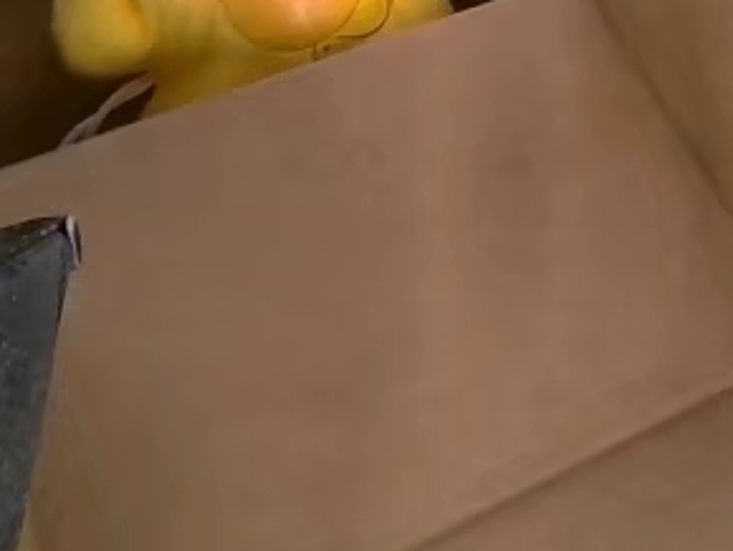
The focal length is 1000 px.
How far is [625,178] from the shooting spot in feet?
0.685

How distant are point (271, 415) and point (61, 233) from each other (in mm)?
101

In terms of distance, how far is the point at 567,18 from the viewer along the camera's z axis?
0.212m

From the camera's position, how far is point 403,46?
20.2 cm

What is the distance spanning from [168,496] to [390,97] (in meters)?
0.087

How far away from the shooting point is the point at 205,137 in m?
0.200

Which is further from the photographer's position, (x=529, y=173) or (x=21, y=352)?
(x=529, y=173)

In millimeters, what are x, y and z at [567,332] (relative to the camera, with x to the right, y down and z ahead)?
(41, 11, 206)

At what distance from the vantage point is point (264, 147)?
0.201 meters

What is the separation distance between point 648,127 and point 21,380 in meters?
0.160

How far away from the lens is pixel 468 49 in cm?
20.5

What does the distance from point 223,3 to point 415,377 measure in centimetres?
9.1

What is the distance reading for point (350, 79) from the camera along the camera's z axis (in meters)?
0.199

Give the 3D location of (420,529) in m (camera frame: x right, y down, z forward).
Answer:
(0.010, 0.047, 0.195)

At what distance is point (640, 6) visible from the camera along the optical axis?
0.701 feet

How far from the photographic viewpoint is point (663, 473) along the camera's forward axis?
19.9 cm

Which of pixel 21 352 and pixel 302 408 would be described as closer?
pixel 21 352

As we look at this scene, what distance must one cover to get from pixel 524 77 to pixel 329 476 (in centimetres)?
8.9

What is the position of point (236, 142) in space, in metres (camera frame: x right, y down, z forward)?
(-0.026, -0.027, 0.200)

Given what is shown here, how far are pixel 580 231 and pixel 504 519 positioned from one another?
0.193ft
